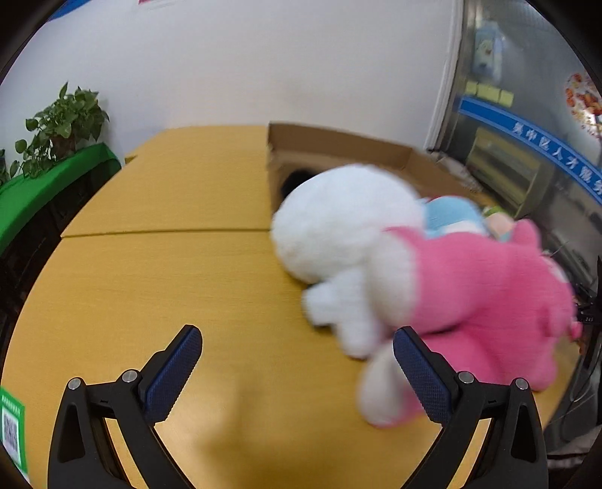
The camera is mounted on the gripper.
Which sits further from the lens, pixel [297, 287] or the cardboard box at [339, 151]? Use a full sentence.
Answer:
Between the cardboard box at [339, 151] and pixel [297, 287], the one lying at greater depth is the cardboard box at [339, 151].
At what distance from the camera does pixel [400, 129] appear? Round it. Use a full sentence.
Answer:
Along the camera's viewing axis, pixel [400, 129] is 96 centimeters out.
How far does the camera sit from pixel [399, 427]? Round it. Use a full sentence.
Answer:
The picture puts pixel [399, 427] at a depth of 15 centimeters.
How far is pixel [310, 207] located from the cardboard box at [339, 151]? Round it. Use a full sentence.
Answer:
The segment joining pixel [310, 207] and the cardboard box at [339, 151] has a length of 49 centimeters.
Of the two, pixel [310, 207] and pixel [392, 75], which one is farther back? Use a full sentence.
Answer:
In this photo, of pixel [310, 207] and pixel [392, 75], the more distant one is pixel [392, 75].
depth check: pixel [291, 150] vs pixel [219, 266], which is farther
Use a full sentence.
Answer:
Given pixel [291, 150] and pixel [219, 266], the farther one from the lens is pixel [291, 150].
